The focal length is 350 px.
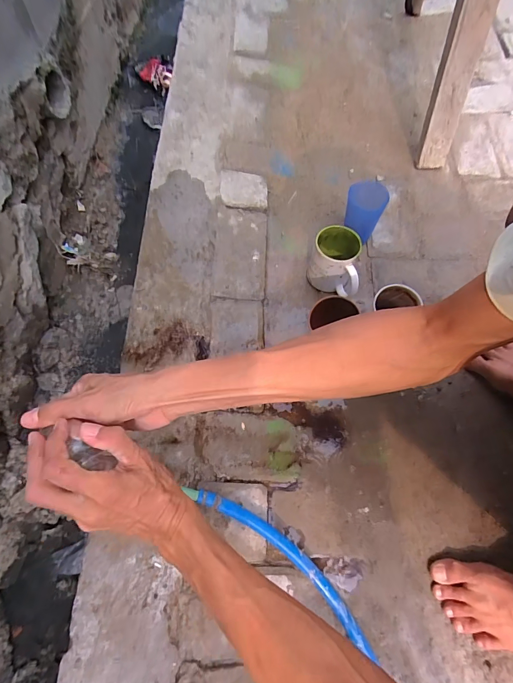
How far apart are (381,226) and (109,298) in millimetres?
782

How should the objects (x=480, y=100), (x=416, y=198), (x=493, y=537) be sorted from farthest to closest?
1. (x=480, y=100)
2. (x=416, y=198)
3. (x=493, y=537)

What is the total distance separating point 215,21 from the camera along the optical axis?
2.963 feet

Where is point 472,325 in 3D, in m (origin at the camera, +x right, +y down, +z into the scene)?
(0.189, -0.014, 0.306)

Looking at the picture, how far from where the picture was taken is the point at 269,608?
0.297 meters

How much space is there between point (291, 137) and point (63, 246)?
73.1cm

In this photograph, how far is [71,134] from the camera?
3.592 feet

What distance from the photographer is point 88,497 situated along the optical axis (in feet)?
1.014

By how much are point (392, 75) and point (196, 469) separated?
110.1 centimetres

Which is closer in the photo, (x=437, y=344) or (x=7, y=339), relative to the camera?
(x=437, y=344)

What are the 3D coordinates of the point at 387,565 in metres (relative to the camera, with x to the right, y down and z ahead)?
(0.196, 0.336, 0.524)

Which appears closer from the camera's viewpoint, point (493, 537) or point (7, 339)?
point (493, 537)

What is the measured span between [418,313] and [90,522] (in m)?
0.361

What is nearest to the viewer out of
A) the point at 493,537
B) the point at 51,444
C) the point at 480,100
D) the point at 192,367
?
the point at 51,444

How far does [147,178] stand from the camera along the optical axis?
118.9cm

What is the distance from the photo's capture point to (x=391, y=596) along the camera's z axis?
0.512 metres

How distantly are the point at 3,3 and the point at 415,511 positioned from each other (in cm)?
126.4

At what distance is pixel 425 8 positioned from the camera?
1.033 meters

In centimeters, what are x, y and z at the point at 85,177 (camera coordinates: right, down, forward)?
(-57.1, -54.9, 116.9)

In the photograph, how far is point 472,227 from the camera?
712 millimetres

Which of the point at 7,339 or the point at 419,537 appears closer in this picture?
the point at 419,537

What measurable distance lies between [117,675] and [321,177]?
36.23 inches

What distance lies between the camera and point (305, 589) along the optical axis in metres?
0.500
